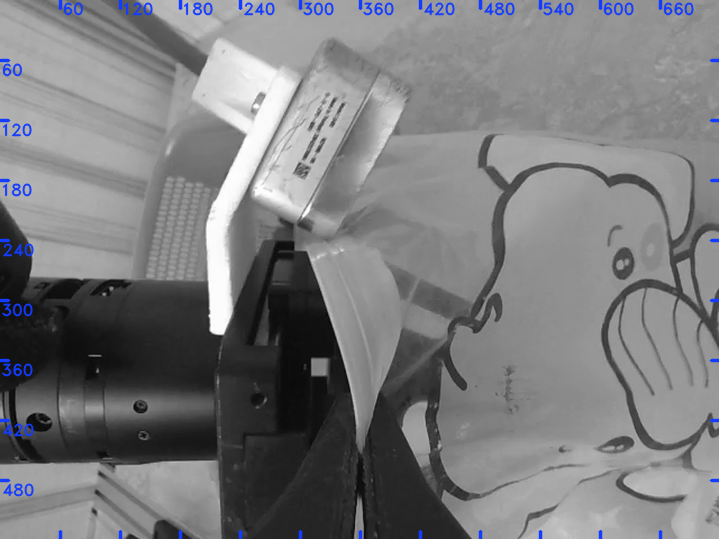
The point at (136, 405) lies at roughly 12 centimetres from the camera.
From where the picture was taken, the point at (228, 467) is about 10 centimetres away.
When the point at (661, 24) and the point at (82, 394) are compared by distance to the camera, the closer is the point at (82, 394).
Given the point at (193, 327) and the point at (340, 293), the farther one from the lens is the point at (193, 327).
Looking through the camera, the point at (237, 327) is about 10 centimetres away.
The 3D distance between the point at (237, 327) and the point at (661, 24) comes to 36 centimetres.
